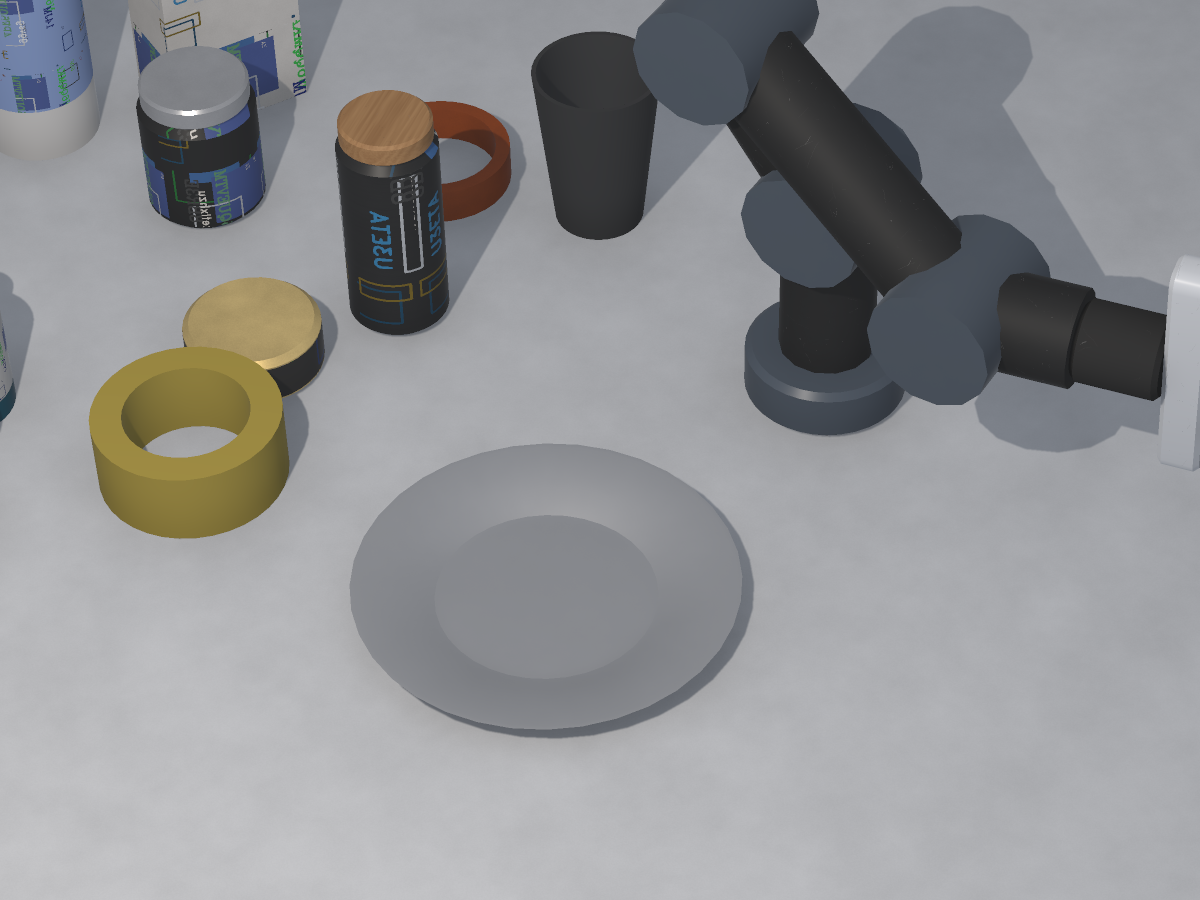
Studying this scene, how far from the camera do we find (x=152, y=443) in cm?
203.4

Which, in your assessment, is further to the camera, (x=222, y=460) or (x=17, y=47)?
(x=17, y=47)

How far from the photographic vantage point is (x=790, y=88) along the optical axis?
1.886 meters

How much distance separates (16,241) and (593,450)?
1.407ft

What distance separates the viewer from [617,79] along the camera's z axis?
2.144 m

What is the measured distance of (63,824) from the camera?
182.4 cm

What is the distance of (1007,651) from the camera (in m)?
1.901

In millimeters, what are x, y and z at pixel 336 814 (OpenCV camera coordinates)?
(-142, 197, 1825)

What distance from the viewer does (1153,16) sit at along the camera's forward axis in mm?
2315

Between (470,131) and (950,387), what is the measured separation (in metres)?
0.476

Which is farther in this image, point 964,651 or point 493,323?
point 493,323

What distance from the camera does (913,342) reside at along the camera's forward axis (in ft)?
6.151

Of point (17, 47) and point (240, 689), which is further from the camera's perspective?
point (17, 47)

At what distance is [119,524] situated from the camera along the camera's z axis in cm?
198.5

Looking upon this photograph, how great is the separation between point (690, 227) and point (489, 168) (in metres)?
0.135

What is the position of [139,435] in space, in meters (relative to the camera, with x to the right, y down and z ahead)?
(-0.275, -0.009, 2.021)

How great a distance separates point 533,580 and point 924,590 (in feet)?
0.735

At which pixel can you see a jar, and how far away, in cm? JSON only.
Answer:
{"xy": [200, 137], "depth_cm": 211.7}
